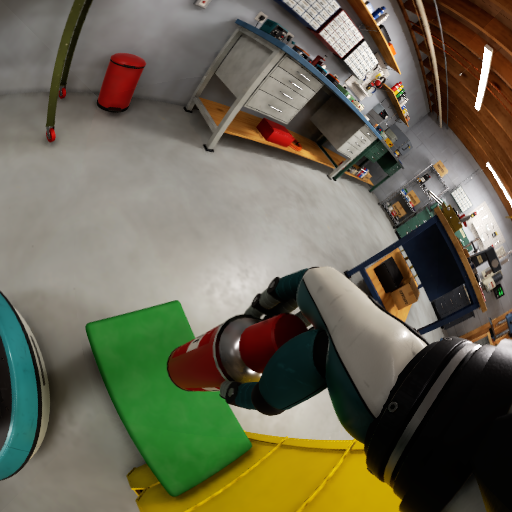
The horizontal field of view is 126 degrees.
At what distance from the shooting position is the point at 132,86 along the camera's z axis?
1.065 m

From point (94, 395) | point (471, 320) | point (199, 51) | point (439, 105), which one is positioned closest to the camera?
point (94, 395)

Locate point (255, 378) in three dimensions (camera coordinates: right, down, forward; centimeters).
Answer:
(0.0, 9.1, 15.6)

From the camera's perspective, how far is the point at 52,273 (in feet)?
1.944

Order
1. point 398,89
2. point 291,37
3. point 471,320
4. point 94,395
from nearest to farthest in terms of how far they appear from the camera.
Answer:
point 94,395, point 291,37, point 398,89, point 471,320

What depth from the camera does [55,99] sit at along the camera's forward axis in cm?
60.1

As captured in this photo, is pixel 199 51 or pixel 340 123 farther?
pixel 340 123

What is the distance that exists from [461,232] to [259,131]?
168.60 inches

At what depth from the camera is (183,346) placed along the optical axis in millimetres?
242

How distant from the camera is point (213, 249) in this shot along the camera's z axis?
110.3cm

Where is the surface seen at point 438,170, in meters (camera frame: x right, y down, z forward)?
(3.384, -1.585, 3.166)

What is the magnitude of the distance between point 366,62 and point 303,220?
192.2 cm

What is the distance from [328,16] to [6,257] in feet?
8.100

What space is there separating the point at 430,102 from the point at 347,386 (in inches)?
205.37

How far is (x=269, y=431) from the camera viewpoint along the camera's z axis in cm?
77.0

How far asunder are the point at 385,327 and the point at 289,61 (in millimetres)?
1540

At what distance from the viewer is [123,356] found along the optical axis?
38.8 centimetres

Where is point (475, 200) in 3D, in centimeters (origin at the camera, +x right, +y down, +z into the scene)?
(424.8, -107.4, 297.1)

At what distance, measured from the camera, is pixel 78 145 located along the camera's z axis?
2.868ft

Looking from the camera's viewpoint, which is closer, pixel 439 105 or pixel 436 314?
pixel 439 105

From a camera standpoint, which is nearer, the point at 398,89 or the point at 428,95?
the point at 398,89

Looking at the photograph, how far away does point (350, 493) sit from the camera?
181 mm

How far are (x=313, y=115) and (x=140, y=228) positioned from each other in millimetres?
2406
